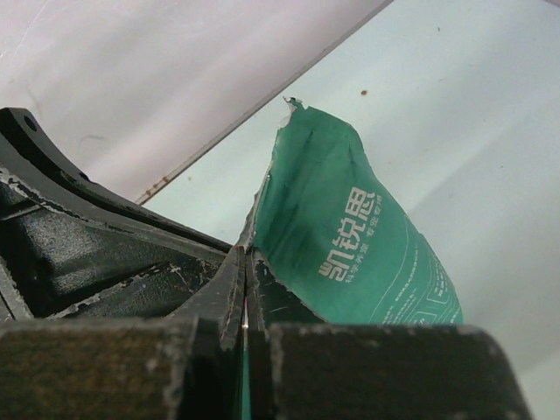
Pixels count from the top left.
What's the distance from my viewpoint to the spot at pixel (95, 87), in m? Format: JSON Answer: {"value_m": 0.478}
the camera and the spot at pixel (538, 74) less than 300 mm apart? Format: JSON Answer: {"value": false}
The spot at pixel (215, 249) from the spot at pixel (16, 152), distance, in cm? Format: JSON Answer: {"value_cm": 7.9}
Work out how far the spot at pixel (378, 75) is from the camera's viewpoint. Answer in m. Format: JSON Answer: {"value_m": 0.580}
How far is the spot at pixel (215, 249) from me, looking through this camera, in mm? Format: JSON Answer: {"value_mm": 150}
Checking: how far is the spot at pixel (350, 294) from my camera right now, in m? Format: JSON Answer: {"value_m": 0.160}
